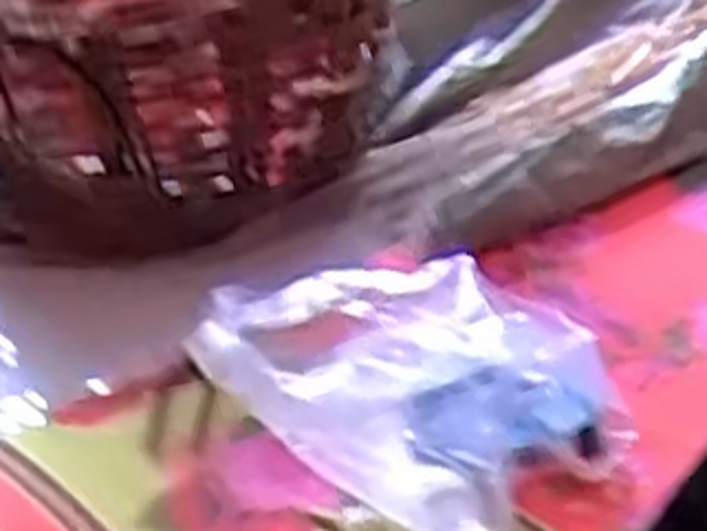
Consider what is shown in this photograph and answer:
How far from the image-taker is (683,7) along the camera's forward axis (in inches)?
65.51

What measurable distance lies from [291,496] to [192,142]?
0.374 m

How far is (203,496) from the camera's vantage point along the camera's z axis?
1.095m

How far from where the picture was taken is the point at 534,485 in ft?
3.501

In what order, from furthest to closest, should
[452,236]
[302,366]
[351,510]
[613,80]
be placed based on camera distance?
[613,80], [452,236], [351,510], [302,366]

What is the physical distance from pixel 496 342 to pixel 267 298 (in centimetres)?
14.9

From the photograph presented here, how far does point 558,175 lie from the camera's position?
1.355 metres

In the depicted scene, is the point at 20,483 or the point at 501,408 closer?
the point at 501,408

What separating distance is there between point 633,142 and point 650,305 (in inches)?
8.69

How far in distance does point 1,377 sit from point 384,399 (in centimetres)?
51.4

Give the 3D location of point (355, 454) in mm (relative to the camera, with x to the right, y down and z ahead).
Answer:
(2, 125, 992)

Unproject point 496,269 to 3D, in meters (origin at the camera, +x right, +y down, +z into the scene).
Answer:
(0.127, 0.004, 1.331)

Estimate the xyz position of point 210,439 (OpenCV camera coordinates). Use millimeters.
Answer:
(-103, 128, 1122)

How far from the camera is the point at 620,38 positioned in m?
1.620

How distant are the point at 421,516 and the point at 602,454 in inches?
6.33

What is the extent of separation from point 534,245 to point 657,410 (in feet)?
0.763

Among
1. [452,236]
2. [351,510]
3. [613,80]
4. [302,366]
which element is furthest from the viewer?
[613,80]

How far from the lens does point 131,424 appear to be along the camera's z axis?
3.947 ft

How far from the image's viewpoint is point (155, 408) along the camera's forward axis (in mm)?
1189

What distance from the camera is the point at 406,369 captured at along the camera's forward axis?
98.8cm

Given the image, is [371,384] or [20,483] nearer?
[371,384]

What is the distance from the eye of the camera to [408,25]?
5.384 ft

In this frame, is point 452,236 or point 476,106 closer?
point 452,236
